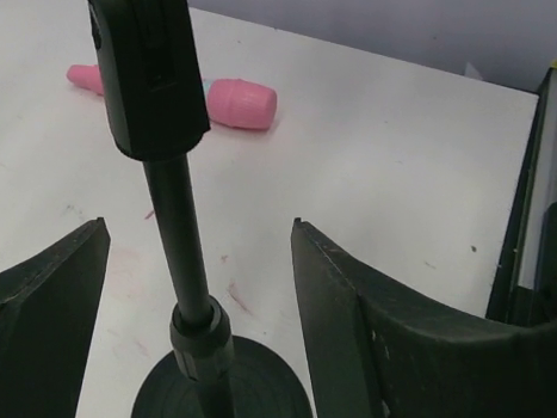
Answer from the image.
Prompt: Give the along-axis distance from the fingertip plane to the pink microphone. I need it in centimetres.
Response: about 24.8 centimeters

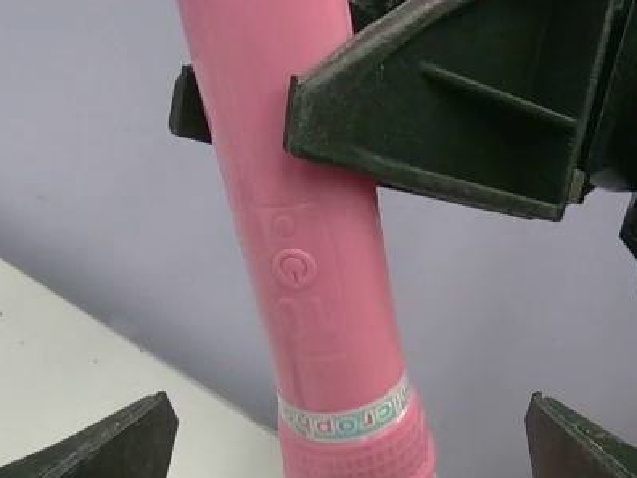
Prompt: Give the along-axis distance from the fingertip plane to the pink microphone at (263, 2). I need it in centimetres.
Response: about 3.4 centimeters

